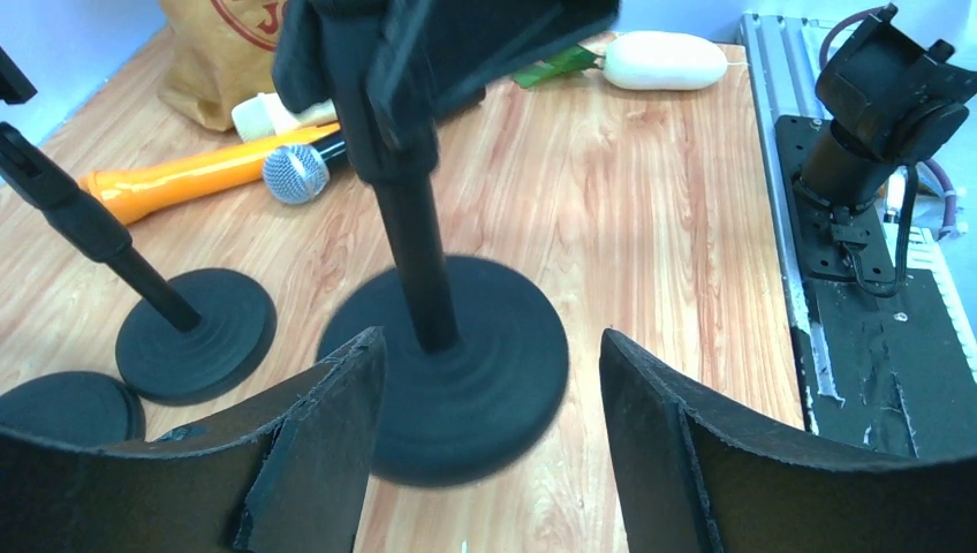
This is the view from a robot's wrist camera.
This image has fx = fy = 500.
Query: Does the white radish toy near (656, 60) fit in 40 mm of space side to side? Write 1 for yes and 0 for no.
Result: 0
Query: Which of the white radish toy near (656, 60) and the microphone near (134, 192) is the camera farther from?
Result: That would be the white radish toy.
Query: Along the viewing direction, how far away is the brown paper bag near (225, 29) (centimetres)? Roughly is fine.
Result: Maybe 43 cm.
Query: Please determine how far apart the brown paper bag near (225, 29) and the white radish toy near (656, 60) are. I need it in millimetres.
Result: Looks like 409 mm.
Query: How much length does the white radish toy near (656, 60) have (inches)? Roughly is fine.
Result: Around 5 in, longest side.
